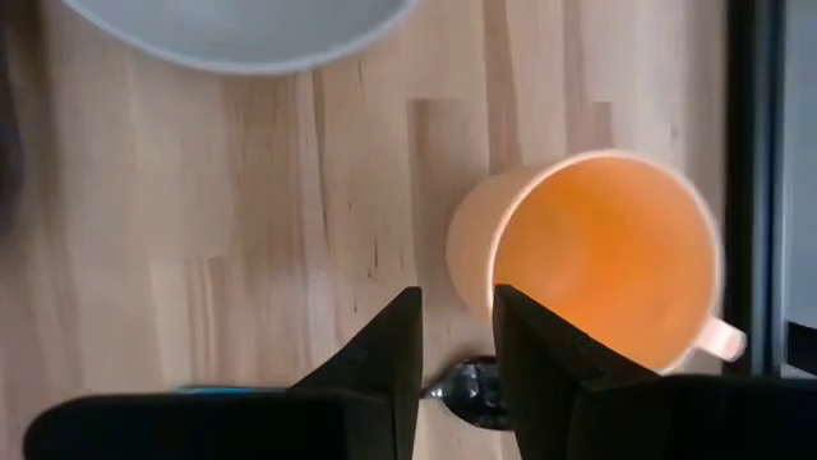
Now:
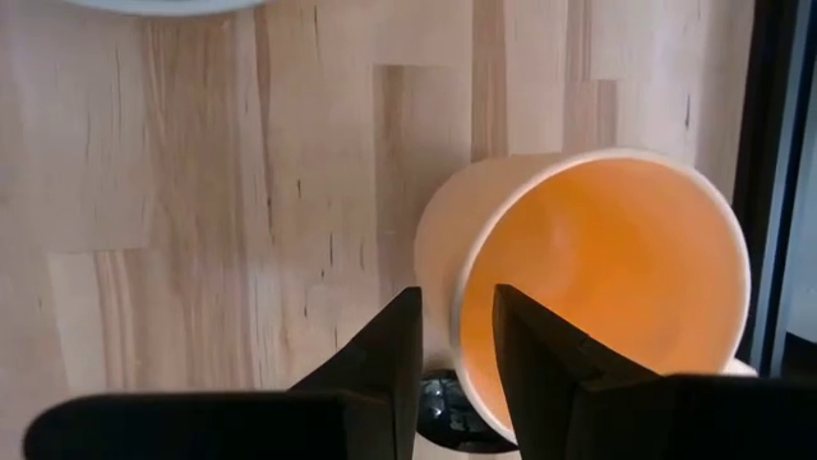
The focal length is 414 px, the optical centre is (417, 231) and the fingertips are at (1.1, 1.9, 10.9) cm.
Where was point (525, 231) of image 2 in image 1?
[536, 230]
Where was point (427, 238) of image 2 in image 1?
[455, 240]
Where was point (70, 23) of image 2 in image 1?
[175, 84]
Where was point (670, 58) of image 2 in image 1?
[654, 83]
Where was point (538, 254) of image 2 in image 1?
[549, 251]
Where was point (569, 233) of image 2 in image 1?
[573, 229]
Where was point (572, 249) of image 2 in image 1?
[580, 246]
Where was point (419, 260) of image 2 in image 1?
[450, 259]
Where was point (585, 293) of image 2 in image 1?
[590, 284]
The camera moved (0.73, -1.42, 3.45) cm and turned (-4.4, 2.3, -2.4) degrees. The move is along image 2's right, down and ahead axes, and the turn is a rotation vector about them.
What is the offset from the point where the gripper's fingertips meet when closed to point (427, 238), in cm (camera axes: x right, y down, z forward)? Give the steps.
Same point in image 1: (455, 240)
Lens distortion: small
Corrected for the turn = (455, 240) rotated by (4.4, -2.3, 2.4) degrees = (439, 209)
Disparity in y = 209 - 238 = -29 px
Pixels from centre = 209 - 231 = -22 px
Depth = (focal length * move down - pixels from centre * move ahead) / disparity = (414 * (-1.42) - (-22) * 3.45) / (-29) = (-587.88 - (-75.9)) / (-29) = -511.98 / (-29) = 17.7 cm
Right of the camera = (x - centre x) * depth / focal length = (427 - 417) * 17.7 / 414 = 0.4 cm
Down from the camera = (y - centre y) * depth / focal length = (238 - 231) * 17.7 / 414 = 0.3 cm
From the fingertips = (right, down, depth) - fingertips = (0.4, 0.3, 17.7) - (1.1, 1.9, 10.9) = (-0.7, -1.6, 6.8) cm
Is that point where the fingertips would close? no
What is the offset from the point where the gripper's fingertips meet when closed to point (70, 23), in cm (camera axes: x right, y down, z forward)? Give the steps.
Same point in image 1: (175, 84)
Lens distortion: small
Corrected for the turn = (175, 84) rotated by (4.4, -2.3, 2.4) degrees = (151, 32)
Disparity in x = 151 - 70 = 81 px
Pixels from centre = 151 - 417 = -266 px
Depth = (focal length * move right - pixels from centre * move ahead) / disparity = (414 * 0.73 - (-266) * 3.45) / 81 = (302.22 - (-917.7)) / 81 = 1219.92 / 81 = 15.1 cm
Right of the camera ~ -12.8 cm
Down from the camera ~ -7.7 cm
From the fingertips = (right, down, depth) - fingertips = (-12.8, -7.7, 15.1) - (1.1, 1.9, 10.9) = (-13.9, -9.6, 4.2) cm
Is that point where the fingertips would close? no
